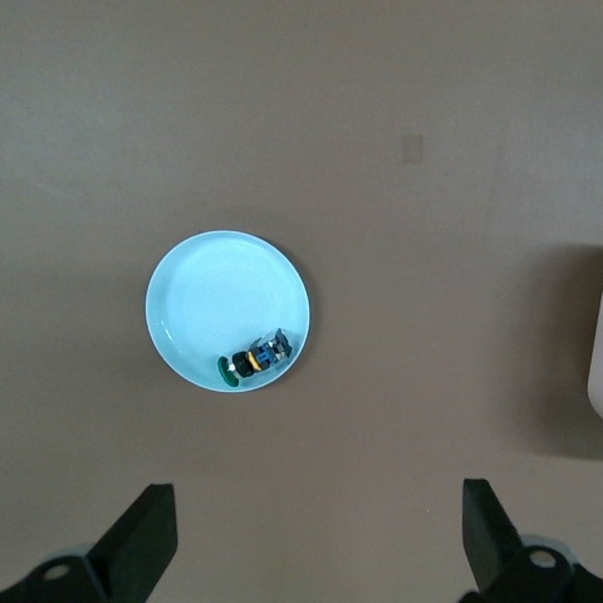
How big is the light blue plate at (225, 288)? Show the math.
True size ≈ 18.5 cm
Opposite edges: (146, 312), (308, 312)
Size in the image = 308 − 146 = 162 px
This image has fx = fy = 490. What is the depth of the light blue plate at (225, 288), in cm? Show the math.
Distance = focal length × true size ÷ size in the image = 490 × 18.5 ÷ 162 = 56.0 cm
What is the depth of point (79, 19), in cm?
51.0
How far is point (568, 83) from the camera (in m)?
0.512
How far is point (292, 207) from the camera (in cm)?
54.1
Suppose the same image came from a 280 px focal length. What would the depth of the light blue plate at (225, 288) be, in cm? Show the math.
Distance = focal length × true size ÷ size in the image = 280 × 18.5 ÷ 162 = 32.0 cm
